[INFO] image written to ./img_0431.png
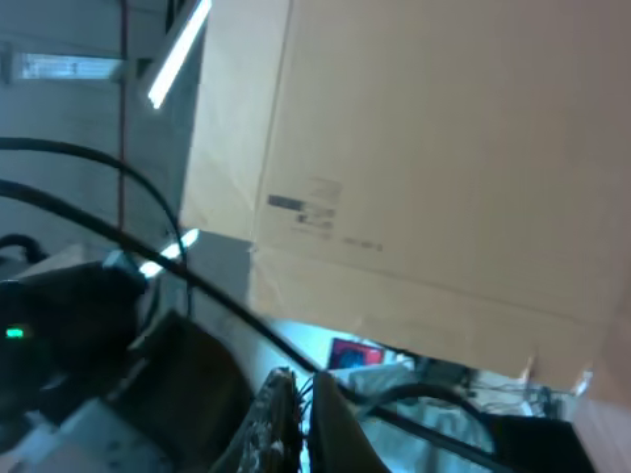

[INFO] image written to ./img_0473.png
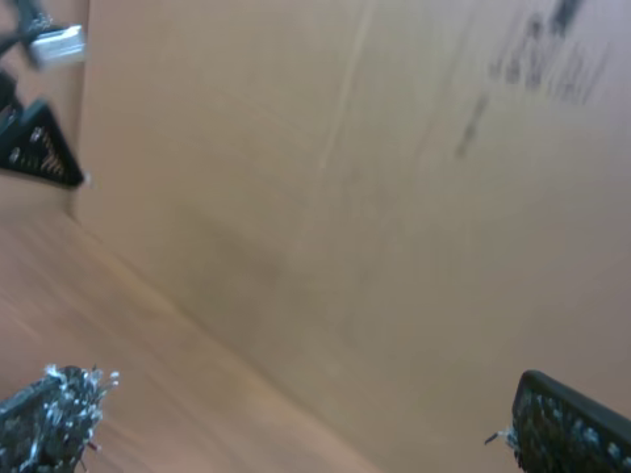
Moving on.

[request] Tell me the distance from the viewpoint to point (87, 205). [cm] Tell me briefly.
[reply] Looks like 106.7 cm.
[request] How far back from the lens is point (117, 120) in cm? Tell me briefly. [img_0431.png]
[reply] Estimated at 305.1 cm.
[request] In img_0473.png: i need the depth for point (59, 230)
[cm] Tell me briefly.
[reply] 104.0 cm or so.
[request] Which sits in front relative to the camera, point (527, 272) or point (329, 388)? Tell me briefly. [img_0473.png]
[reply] It looks like point (527, 272) is nearer.
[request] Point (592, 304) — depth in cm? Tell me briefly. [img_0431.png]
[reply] I'd say 75.8 cm.
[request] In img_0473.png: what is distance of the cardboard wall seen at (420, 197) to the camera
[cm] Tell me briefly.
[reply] Roughly 57.8 cm.
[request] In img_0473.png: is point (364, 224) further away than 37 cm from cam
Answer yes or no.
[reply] Yes.
